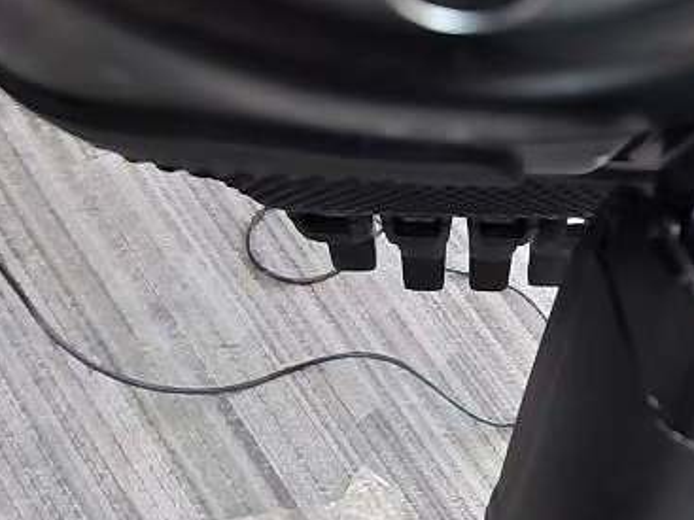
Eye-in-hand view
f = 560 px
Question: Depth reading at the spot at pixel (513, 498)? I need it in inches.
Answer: 2.7 inches from the camera.

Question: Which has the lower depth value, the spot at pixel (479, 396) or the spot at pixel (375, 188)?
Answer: The closer one is the spot at pixel (375, 188).

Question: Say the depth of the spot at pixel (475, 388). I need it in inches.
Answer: 25.7 inches, roughly.

